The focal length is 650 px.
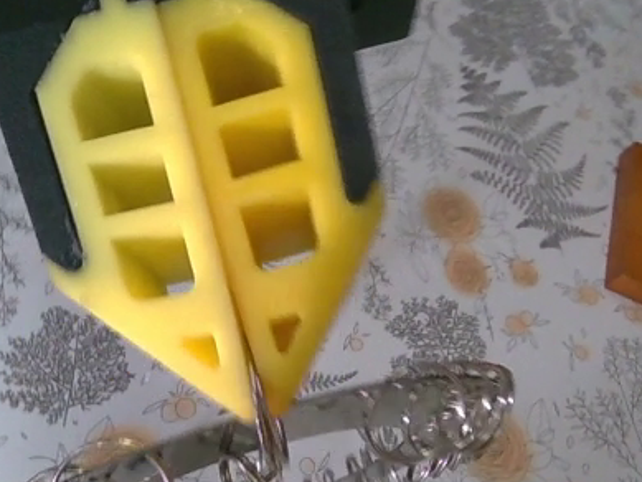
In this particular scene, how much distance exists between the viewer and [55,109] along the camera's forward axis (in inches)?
3.50

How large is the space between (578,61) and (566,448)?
0.32 metres

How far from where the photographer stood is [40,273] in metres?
0.32

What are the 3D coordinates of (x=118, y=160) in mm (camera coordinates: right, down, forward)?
(-29, -11, 90)

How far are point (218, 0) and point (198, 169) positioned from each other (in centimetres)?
2.3

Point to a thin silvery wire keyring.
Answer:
(263, 421)

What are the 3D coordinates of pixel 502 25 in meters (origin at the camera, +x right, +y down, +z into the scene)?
(0.142, -0.169, 0.535)

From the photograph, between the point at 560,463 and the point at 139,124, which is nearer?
the point at 139,124

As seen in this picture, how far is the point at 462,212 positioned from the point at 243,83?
13.37 inches

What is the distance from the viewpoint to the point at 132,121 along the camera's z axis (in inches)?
3.97

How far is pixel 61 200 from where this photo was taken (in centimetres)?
9.0

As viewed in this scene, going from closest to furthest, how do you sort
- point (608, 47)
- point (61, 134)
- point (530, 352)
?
point (61, 134)
point (530, 352)
point (608, 47)

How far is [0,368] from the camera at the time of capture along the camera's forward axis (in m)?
0.29

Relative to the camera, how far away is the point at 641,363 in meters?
0.40

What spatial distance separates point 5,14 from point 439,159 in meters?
0.37

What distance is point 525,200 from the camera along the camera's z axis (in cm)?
44.3

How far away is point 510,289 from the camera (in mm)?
402

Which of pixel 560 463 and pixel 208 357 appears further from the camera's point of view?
pixel 560 463
